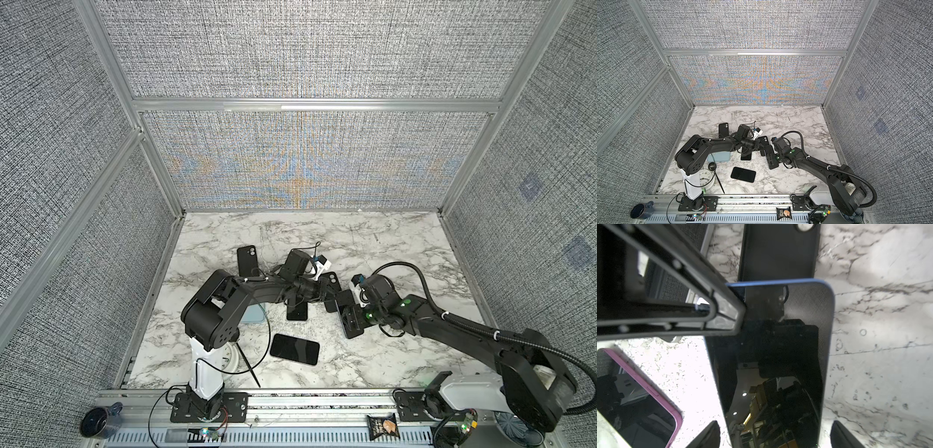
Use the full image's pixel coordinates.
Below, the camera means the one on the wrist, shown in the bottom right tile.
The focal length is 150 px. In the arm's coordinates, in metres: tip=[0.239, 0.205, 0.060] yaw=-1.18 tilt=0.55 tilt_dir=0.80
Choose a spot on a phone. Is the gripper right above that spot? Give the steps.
Phone: pixel (772, 367)
Spot straight below the gripper: (778, 423)
Error right in the image ≈ -0.001 m
Error up in the image ≈ 0.038 m
Image right, in the arm's axes = (cos(yaw), sin(yaw)) = (cos(-1.18), sin(-1.18)) = (0.381, -0.925)
Image up, in the arm's axes = (-sin(yaw), cos(yaw)) = (0.925, 0.381)
Move = error right * image right + error up * image up = -0.001 * (0.381, -0.925) + 0.038 * (0.925, 0.381) = (0.035, 0.015) m
Target = tip + move = (0.239, 0.205) + (0.035, 0.015) = (0.274, 0.220) m
Distance to move = sqrt(0.035^2 + 0.015^2) = 0.038 m
Lined up (within 0.02 m)? 0.038 >= 0.02, so no
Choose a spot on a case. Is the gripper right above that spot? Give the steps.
Case: pixel (779, 249)
Spot straight below the gripper: (778, 423)
Error right in the image ≈ -0.006 m
Error up in the image ≈ 0.142 m
Image right, in the arm's axes = (cos(yaw), sin(yaw)) = (cos(-1.18), sin(-1.18)) = (0.381, -0.925)
Image up, in the arm's axes = (-sin(yaw), cos(yaw)) = (0.925, 0.381)
Move = error right * image right + error up * image up = -0.006 * (0.381, -0.925) + 0.142 * (0.925, 0.381) = (0.129, 0.060) m
Target = tip + move = (0.239, 0.205) + (0.129, 0.060) = (0.368, 0.265) m
Distance to move = sqrt(0.129^2 + 0.060^2) = 0.142 m
Lined up (within 0.02 m)? 0.142 >= 0.02, so no
